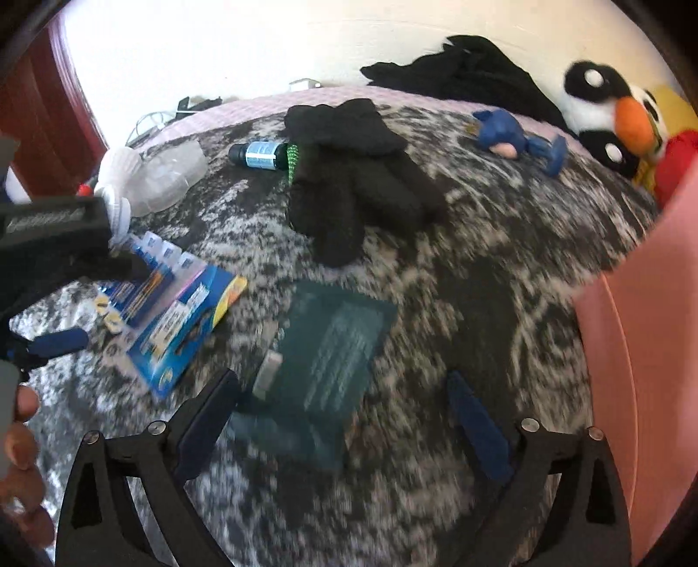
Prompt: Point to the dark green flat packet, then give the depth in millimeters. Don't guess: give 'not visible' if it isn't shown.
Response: (323, 362), 119 millimetres

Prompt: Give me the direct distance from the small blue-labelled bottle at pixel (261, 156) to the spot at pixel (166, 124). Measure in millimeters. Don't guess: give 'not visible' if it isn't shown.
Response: 402 millimetres

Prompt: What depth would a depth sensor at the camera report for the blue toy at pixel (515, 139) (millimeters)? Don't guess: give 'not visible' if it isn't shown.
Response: 187 millimetres

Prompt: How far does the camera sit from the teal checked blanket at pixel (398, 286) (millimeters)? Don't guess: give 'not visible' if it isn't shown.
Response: not visible

